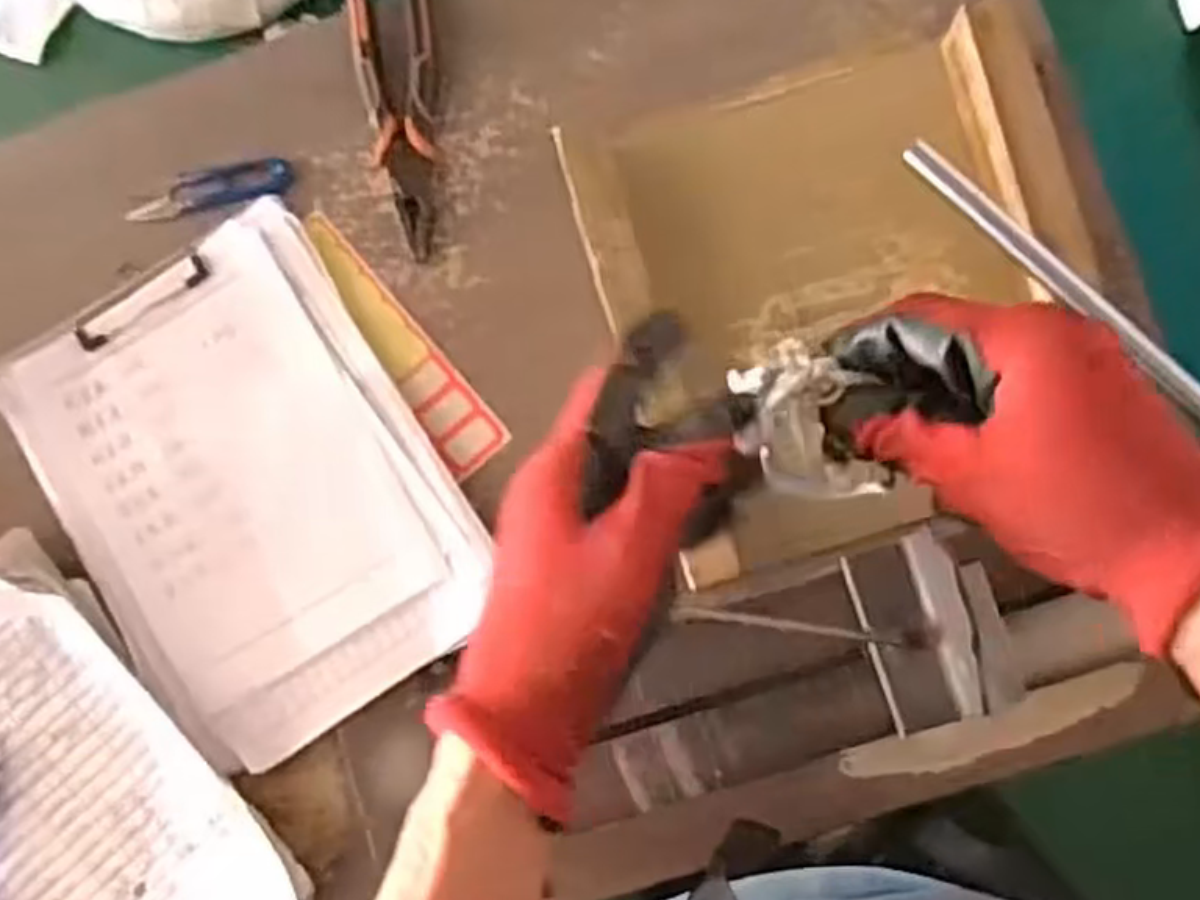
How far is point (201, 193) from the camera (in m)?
0.73
